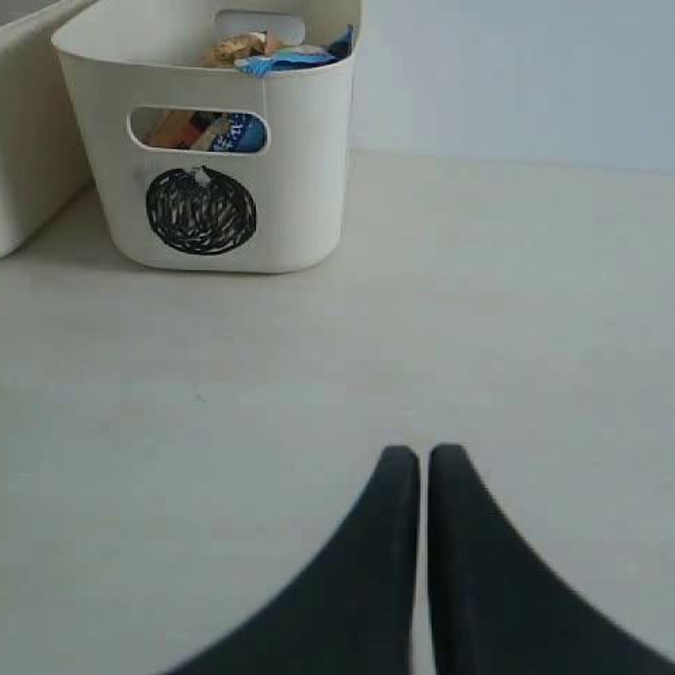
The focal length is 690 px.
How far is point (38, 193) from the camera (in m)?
0.484
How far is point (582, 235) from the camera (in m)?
0.558
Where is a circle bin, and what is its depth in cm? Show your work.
Position in the image: (262, 211)
Edges: (83, 136), (348, 136)
Apparent span = 348 − 83 = 265 px
Physical span ≈ 15.6 cm
Distance from the camera = focal length × physical span ÷ apparent span = 690 × 15.6 ÷ 265 = 40.6 cm
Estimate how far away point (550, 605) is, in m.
0.072
